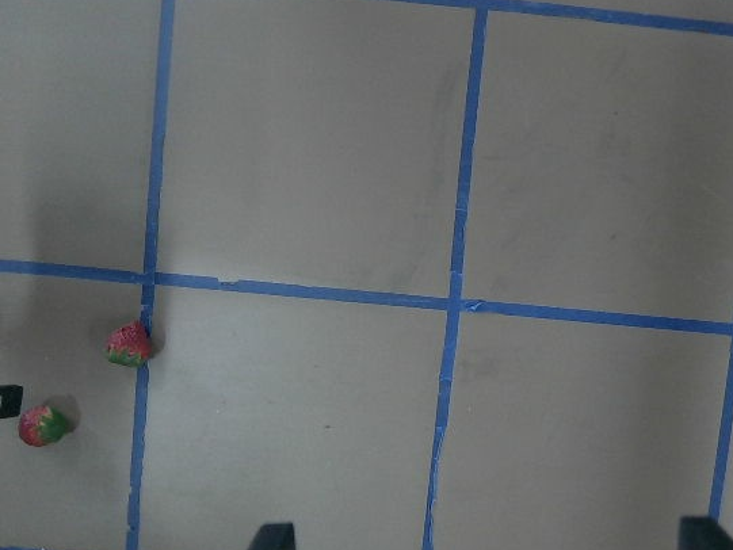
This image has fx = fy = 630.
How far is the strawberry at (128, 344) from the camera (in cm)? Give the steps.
Actual size ~ 3.1 cm
Edge pixels: (128, 325), (128, 366)
Size in the image = 366 - 325 = 41 px
Distance from the camera = focal length * actual size / size in the image = 630 * 3.1 / 41 = 47.6 cm
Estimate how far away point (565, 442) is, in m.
0.518
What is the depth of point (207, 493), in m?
0.512
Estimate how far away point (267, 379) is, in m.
0.506
